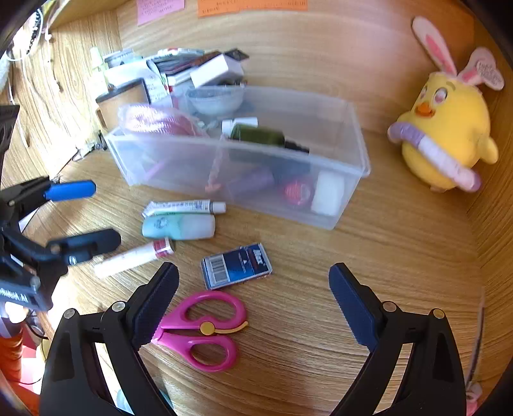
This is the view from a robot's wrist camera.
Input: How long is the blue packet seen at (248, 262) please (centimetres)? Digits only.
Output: 5.1
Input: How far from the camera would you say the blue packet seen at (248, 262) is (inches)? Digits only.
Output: 5.8
